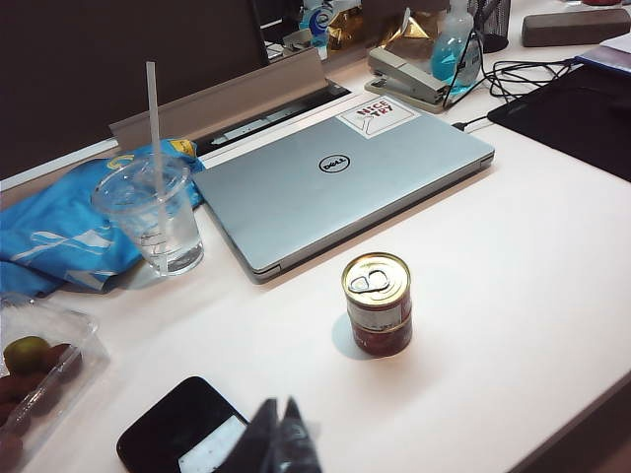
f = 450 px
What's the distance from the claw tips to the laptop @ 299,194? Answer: About 44.7 cm
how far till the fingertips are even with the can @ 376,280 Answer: About 22.6 cm
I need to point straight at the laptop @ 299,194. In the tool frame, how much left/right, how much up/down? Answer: Left: 2.4 cm / down: 13.4 cm
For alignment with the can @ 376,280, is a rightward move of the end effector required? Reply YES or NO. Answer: YES
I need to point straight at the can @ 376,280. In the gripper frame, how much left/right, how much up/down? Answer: Right: 4.8 cm / down: 12.0 cm
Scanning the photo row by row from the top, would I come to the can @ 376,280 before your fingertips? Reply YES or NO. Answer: YES
